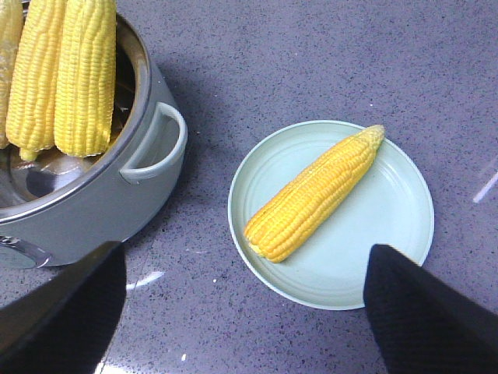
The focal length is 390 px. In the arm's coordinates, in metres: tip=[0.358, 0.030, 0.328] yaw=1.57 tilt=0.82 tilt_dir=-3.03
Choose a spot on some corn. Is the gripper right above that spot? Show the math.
Corn: pixel (284, 224)
Spot straight below the gripper: (274, 330)
Error right in the image ≈ 0.012 m
Error up in the image ≈ 0.087 m
Image right, in the arm's axes = (cos(yaw), sin(yaw)) = (cos(1.57), sin(1.57)) = (0.001, 1.000)
Image up, in the arm's axes = (-sin(yaw), cos(yaw)) = (-1.000, 0.001)
Move = error right · image right + error up · image up = 0.012 · (0.001, 1.000) + 0.087 · (-1.000, 0.001) = (-0.087, 0.012) m
Goal = tip + move = (0.358, 0.030) + (-0.087, 0.012) = (0.271, 0.042) m
Length of the move = √((-0.087)² + 0.012²) = 0.088 m
Lined up (within 0.02 m)? 0.088 ≥ 0.02, so no
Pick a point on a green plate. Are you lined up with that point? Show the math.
Green plate: pixel (387, 209)
Spot straight below the gripper: (274, 330)
Error right in the image ≈ 0.115 m
Error up in the image ≈ 0.112 m
Image right, in the arm's axes = (cos(yaw), sin(yaw)) = (cos(1.57), sin(1.57)) = (0.001, 1.000)
Image up, in the arm's axes = (-sin(yaw), cos(yaw)) = (-1.000, 0.001)
Move = error right · image right + error up · image up = 0.115 · (0.001, 1.000) + 0.112 · (-1.000, 0.001) = (-0.112, 0.115) m
Goal = tip + move = (0.358, 0.030) + (-0.112, 0.115) = (0.246, 0.145) m
Length of the move = √((-0.112)² + 0.115²) = 0.161 m
Lined up (within 0.02 m)? 0.161 ≥ 0.02, so no
